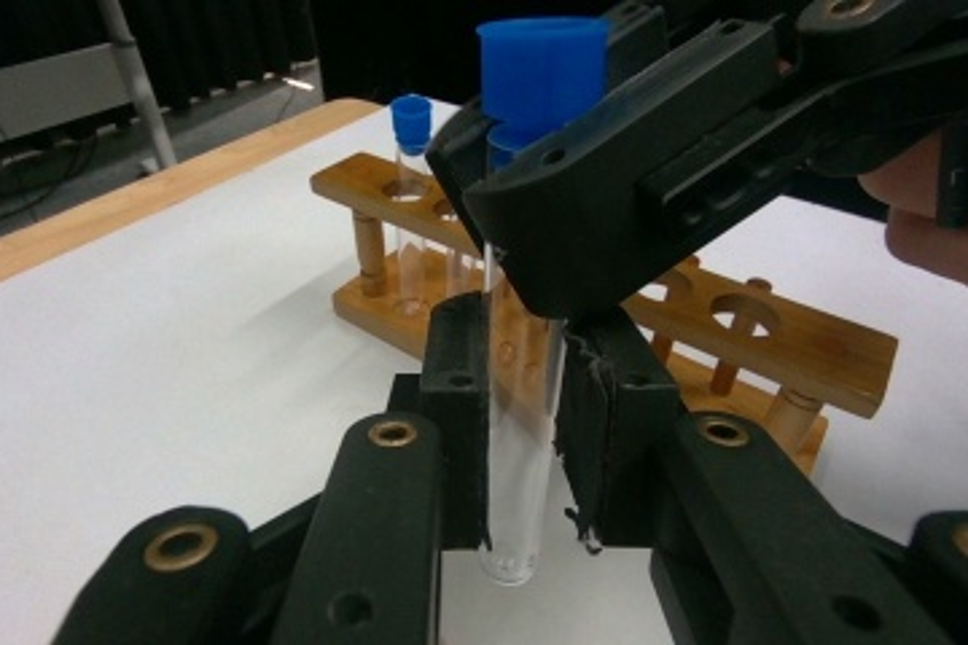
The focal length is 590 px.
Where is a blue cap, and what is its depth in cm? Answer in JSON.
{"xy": [544, 52], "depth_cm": 6.1}
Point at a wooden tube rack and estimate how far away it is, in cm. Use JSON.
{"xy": [826, 356], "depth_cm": 18.2}
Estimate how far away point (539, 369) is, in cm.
8.2
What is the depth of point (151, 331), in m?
0.320
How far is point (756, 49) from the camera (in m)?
0.068
